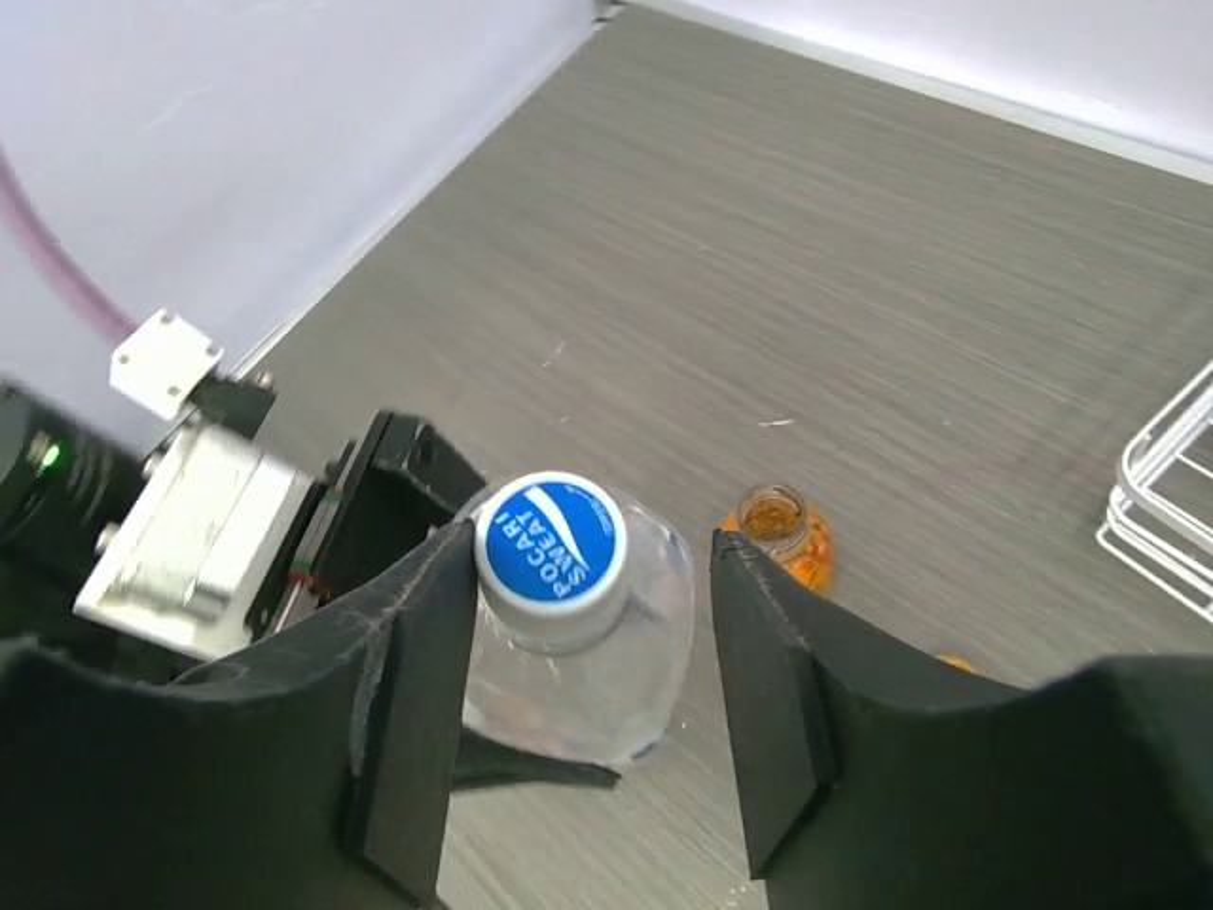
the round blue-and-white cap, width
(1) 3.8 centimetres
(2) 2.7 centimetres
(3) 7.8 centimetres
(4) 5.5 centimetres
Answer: 2
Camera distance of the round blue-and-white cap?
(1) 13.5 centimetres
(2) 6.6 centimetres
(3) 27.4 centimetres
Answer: 1
